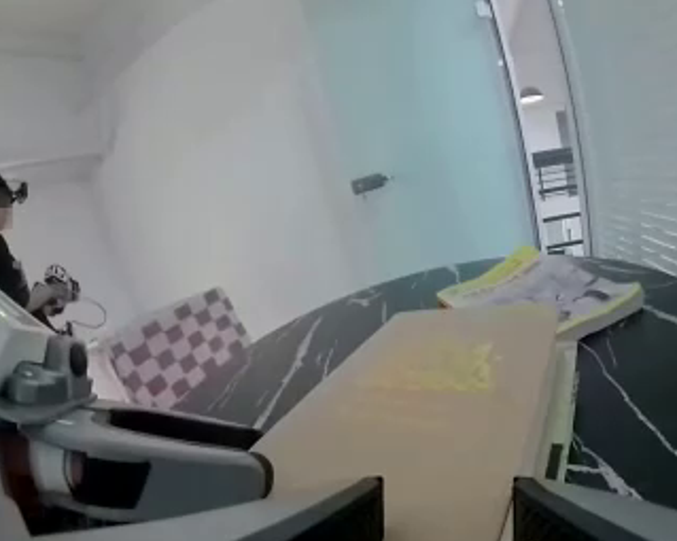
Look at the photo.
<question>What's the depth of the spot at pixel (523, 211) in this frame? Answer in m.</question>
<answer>Around 1.425 m.</answer>
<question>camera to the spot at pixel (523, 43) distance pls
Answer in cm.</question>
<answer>It's about 200.7 cm away.</answer>
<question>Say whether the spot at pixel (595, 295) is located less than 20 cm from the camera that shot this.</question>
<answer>No</answer>
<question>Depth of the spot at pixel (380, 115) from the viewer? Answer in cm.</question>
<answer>154.9 cm.</answer>
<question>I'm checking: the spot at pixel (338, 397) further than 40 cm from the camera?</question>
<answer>No</answer>
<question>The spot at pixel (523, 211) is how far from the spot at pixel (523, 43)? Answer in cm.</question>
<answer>About 167.1 cm, straight-line.</answer>
